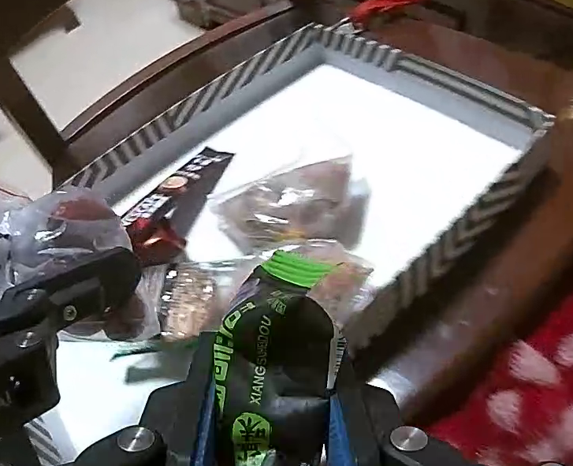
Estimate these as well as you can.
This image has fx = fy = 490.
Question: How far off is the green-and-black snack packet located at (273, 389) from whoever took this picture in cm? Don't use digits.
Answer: ten centimetres

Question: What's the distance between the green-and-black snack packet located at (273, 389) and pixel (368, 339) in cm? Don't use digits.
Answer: thirteen centimetres

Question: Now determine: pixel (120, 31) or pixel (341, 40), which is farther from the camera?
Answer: pixel (120, 31)

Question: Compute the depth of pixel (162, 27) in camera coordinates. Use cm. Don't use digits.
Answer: one hundred fifty-five centimetres

